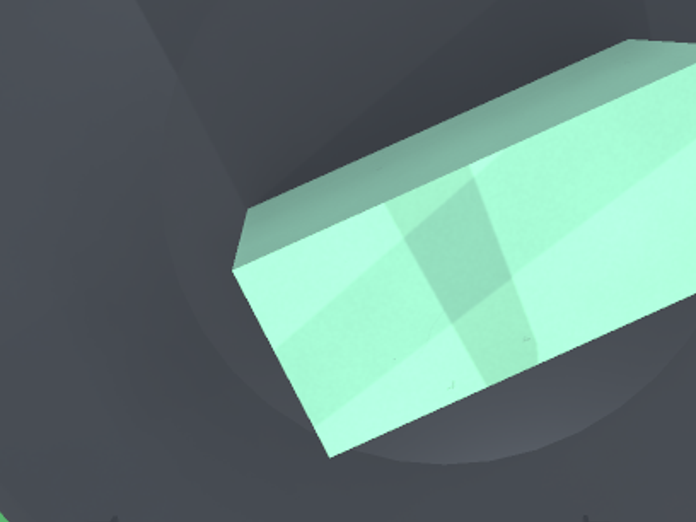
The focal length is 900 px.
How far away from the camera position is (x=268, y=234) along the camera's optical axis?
14.7 centimetres

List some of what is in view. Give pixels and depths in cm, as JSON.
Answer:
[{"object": "plate", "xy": [326, 41], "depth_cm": 17.0}, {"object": "block", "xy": [510, 234], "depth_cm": 13.5}]

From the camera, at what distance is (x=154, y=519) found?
17.9cm

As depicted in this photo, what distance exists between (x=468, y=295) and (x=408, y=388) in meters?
0.017

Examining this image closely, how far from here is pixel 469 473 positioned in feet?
0.635

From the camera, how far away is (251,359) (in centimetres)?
18.5

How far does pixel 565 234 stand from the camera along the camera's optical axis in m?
0.135

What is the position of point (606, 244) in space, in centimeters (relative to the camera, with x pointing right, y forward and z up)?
(4.0, 13.6, 0.3)

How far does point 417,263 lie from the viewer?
13.5 cm

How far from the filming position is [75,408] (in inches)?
6.85

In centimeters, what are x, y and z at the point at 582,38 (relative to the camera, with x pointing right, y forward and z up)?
(4.5, 17.2, 4.3)

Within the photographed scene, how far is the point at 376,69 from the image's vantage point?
6.76 inches
